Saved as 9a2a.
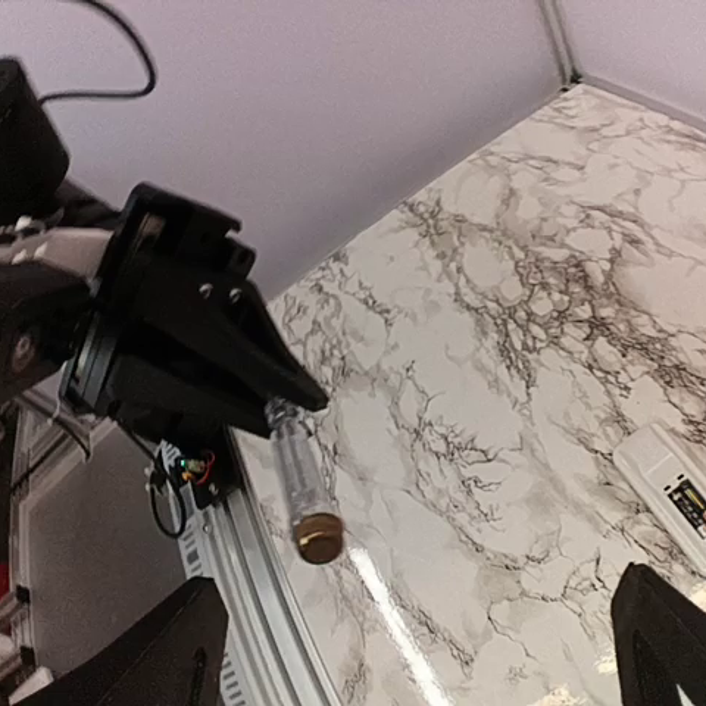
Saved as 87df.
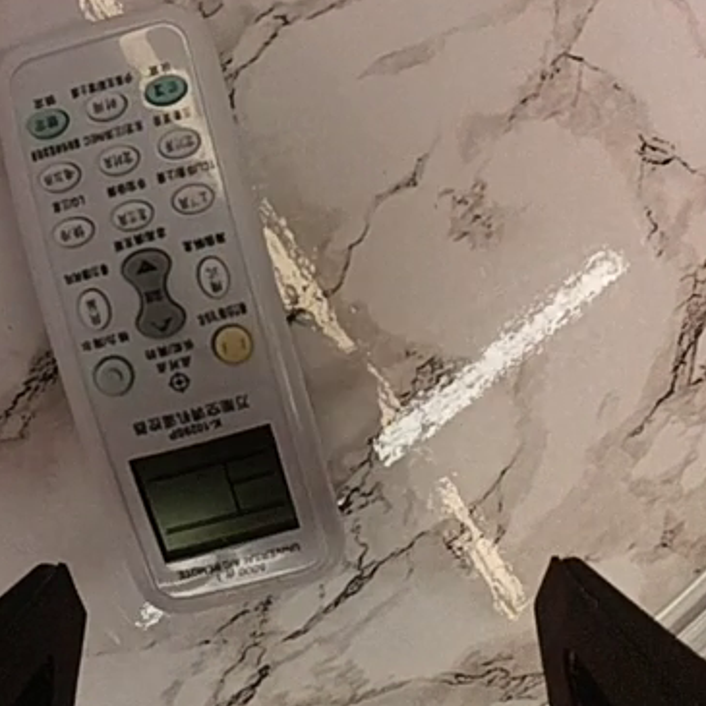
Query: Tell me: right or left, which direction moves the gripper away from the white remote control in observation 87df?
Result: right
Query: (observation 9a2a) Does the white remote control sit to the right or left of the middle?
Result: right
